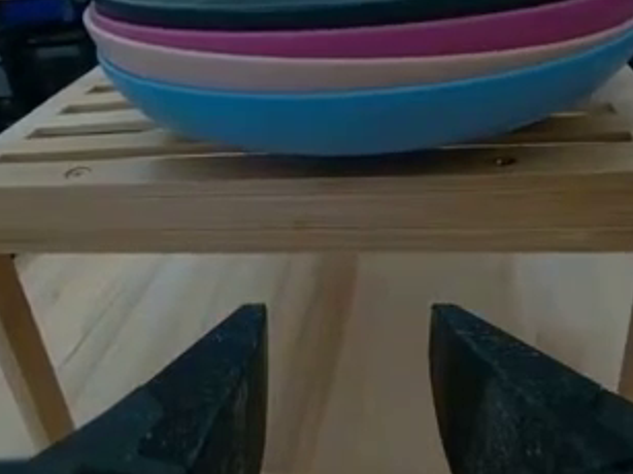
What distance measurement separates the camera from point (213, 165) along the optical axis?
221mm

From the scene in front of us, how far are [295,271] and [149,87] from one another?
275 mm

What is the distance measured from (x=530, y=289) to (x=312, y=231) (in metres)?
0.249

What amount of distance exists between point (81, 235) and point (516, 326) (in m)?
0.260

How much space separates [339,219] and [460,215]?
37mm

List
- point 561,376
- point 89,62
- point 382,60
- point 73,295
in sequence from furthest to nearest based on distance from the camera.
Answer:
1. point 89,62
2. point 73,295
3. point 382,60
4. point 561,376

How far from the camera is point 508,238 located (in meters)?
0.200

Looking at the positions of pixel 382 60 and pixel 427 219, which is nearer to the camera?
pixel 382 60

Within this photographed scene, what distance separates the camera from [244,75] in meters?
0.174

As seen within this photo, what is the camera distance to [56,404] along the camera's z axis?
0.290 metres

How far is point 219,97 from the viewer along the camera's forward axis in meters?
0.181

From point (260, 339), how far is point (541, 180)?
4.81 inches

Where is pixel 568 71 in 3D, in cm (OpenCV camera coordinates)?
(6.6, -4.3, 17.5)

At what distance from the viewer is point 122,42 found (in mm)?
195

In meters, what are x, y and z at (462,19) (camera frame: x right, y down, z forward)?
(0.035, -0.052, 0.158)

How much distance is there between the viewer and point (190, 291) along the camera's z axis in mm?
450

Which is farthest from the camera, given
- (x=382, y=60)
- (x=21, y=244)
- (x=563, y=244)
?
(x=21, y=244)

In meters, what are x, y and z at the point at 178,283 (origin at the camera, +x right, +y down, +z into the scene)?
(-0.096, 0.032, 0.461)

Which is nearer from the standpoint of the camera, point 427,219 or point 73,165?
point 427,219

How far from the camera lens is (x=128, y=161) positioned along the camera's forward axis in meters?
0.230

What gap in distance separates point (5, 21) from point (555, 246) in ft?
10.586

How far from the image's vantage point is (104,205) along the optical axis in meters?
0.219
